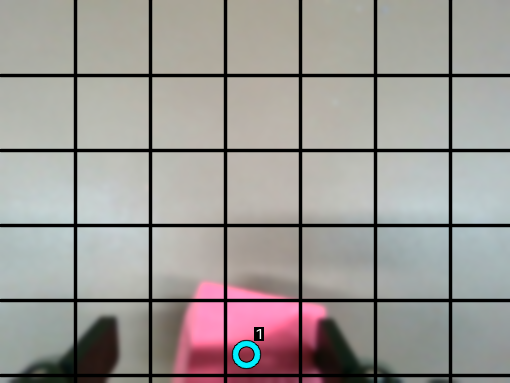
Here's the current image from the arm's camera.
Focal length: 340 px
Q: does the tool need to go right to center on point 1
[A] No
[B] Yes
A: [B]
